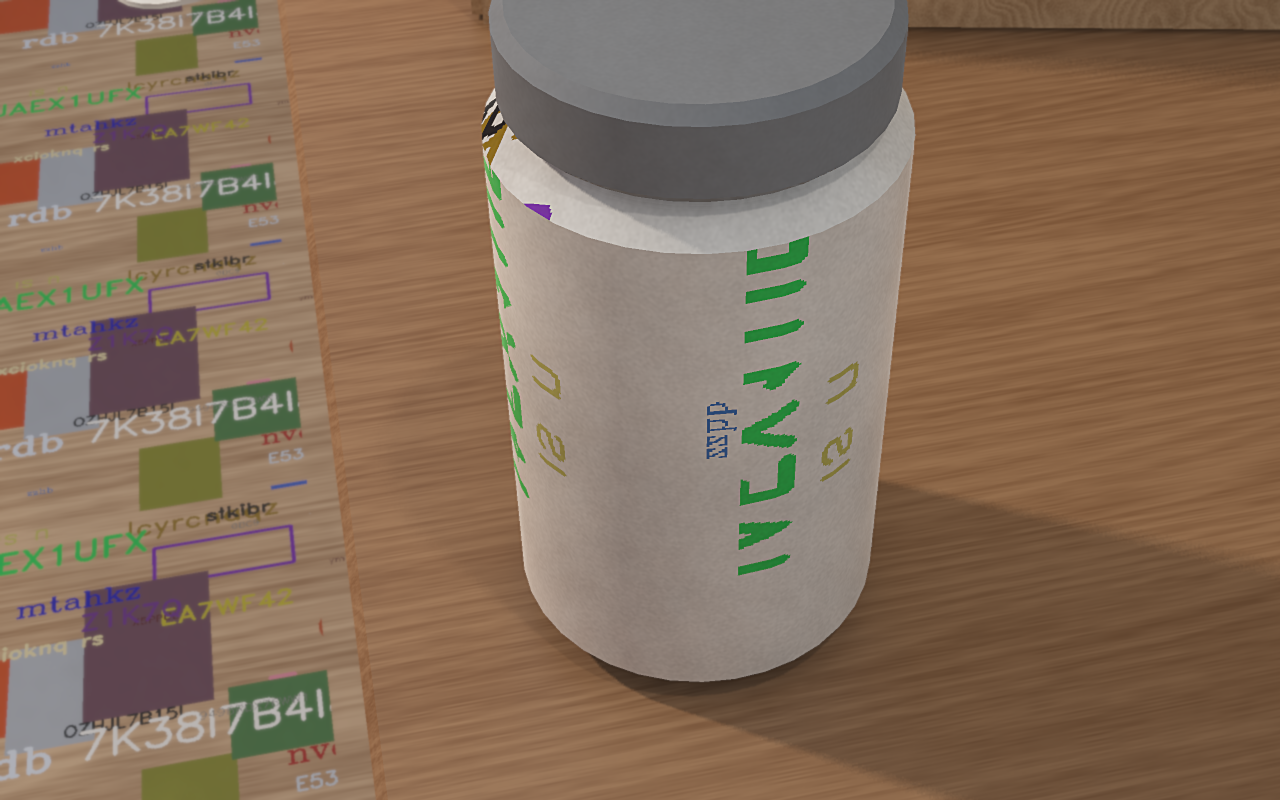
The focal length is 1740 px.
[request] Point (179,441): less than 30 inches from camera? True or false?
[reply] false
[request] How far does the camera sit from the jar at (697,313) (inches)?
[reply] 9.1
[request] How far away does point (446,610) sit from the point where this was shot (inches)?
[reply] 12.1
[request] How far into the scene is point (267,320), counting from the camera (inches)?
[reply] 64.3
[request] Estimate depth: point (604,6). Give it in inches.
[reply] 9.1
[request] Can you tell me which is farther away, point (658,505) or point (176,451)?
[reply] point (176,451)
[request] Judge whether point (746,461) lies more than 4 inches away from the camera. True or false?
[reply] true
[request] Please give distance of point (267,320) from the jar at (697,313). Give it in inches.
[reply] 57.0
